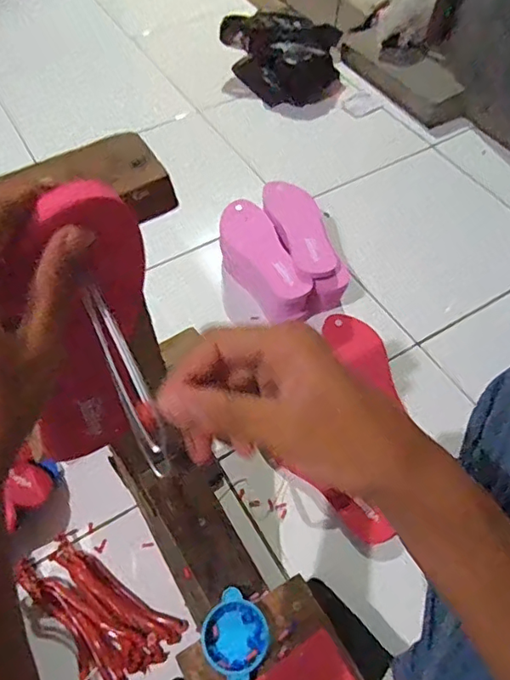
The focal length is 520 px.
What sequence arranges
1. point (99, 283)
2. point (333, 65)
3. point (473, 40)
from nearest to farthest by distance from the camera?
point (99, 283), point (473, 40), point (333, 65)

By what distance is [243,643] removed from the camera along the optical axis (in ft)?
1.860

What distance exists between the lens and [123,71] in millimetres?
1325

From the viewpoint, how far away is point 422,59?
49.64 inches

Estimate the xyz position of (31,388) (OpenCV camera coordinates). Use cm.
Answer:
(-9.9, 2.1, 23.2)

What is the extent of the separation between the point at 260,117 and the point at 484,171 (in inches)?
20.55

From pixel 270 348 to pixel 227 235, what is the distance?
0.694m

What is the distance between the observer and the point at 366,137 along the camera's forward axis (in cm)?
123.8

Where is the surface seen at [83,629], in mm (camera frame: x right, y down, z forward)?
(-211, 356, 644)

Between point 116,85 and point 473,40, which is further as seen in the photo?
point 116,85

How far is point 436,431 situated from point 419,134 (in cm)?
71.3

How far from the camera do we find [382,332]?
88.6 centimetres

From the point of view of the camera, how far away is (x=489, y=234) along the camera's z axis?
3.500 ft

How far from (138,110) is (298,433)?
120.3cm

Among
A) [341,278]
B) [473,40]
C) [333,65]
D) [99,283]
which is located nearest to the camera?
[99,283]

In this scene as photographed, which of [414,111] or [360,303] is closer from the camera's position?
[360,303]

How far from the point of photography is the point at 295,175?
4.141 feet

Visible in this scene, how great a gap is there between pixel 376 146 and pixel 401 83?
190mm

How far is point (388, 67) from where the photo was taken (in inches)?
51.09

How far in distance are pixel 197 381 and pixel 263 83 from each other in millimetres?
1178

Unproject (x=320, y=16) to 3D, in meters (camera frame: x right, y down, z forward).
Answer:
(0.208, -1.021, 1.652)

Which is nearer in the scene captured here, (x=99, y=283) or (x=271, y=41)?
(x=99, y=283)

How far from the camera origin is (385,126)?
1230 mm
